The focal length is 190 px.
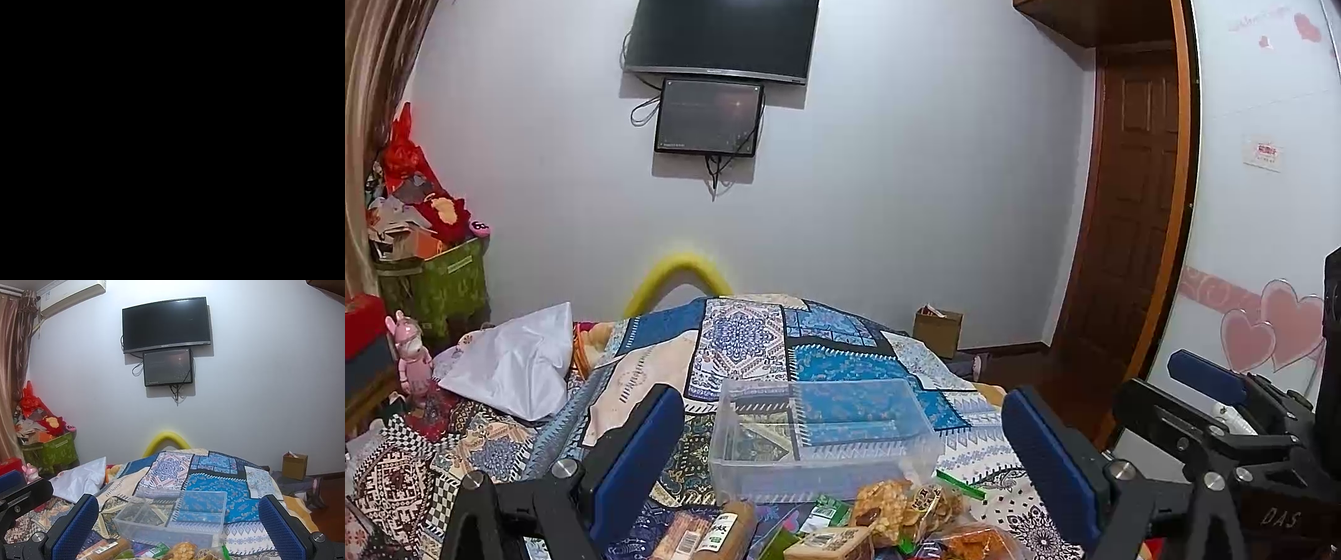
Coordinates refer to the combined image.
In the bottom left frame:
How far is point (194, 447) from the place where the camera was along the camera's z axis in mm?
1638

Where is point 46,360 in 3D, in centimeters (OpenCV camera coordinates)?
(-142.8, -72.8, 175.3)

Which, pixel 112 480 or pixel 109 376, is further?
pixel 109 376

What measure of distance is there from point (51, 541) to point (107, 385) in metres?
1.750

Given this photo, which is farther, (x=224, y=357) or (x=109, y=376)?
(x=109, y=376)

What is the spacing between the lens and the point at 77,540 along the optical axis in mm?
73

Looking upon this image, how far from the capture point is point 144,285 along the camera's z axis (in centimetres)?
147.1

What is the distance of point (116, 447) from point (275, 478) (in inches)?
57.10

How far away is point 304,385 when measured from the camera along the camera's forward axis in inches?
54.10

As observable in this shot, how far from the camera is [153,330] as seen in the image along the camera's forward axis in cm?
145.0

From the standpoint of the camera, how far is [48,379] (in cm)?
178.0

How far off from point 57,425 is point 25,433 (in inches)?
13.52

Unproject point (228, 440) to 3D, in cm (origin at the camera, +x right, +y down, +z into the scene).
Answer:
(48.3, 17.0, 157.7)

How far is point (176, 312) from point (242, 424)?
42.71 inches

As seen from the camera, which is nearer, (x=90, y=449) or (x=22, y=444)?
(x=22, y=444)

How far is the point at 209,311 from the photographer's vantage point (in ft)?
4.667

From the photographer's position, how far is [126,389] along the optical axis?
5.440ft

